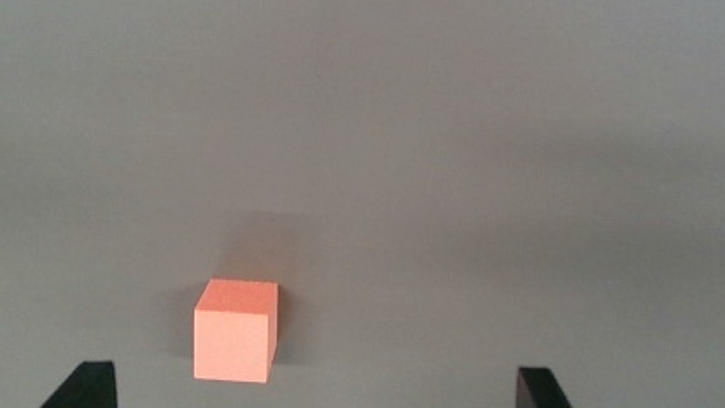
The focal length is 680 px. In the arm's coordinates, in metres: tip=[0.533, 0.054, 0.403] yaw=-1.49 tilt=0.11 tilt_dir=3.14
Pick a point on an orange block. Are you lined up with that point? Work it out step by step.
Orange block: at (235, 312)
Spot straight below the gripper: (352, 96)
Offset right in the picture: about -0.098 m
Offset up in the picture: about -0.170 m
Picture right, in the arm's axes = (cos(yaw), sin(yaw)) = (cos(-1.49), sin(-1.49)) = (0.081, -0.997)
Picture up, in the arm's axes = (-sin(yaw), cos(yaw)) = (0.997, 0.081)
Move = offset right * picture right + offset up * picture up = -0.098 * (0.081, -0.997) + (-0.170) * (0.997, 0.081) = (-0.177, 0.084) m
Goal = tip + move = (0.533, 0.054) + (-0.177, 0.084) = (0.356, 0.138) m
Distance to move = sqrt((-0.177)^2 + 0.084^2) = 0.196 m
Lined up (within 0.02 m)? 0.196 >= 0.02, so no
